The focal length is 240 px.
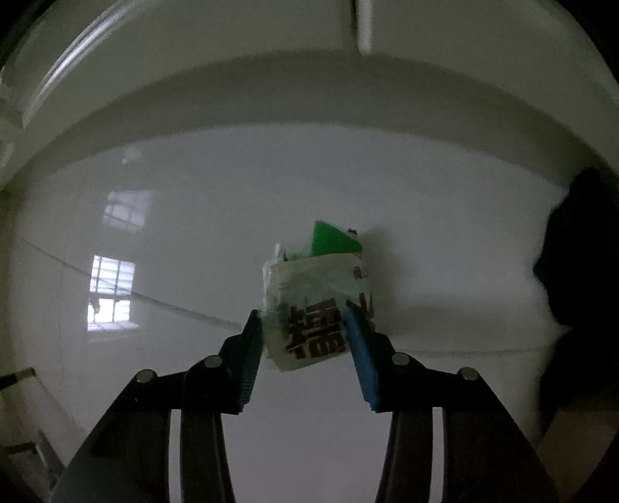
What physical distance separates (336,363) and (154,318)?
165mm

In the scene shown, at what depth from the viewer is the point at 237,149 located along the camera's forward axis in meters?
0.190

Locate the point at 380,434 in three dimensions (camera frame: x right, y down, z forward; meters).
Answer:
(0.062, 0.145, 0.143)

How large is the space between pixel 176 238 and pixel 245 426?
173 millimetres

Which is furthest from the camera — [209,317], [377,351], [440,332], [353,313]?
[209,317]

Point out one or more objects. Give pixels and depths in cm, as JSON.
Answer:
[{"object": "pale skirting wall", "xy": [310, 97], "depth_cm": 18.0}, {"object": "white snack packet", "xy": [317, 310], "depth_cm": 12.0}]

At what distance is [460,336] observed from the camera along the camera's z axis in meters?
0.145

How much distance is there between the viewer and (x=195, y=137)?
19.7 cm

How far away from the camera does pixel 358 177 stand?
17.3cm

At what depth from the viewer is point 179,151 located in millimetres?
201

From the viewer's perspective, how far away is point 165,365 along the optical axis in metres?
0.176

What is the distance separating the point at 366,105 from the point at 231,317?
0.209 metres

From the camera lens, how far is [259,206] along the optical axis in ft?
0.596

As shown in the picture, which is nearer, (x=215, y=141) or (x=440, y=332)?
(x=440, y=332)

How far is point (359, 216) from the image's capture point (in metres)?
0.169

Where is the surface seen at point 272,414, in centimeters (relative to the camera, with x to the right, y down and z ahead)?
(-2.5, 12.8, 15.8)

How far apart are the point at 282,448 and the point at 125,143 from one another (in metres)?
0.370

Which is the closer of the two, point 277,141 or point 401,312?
point 401,312
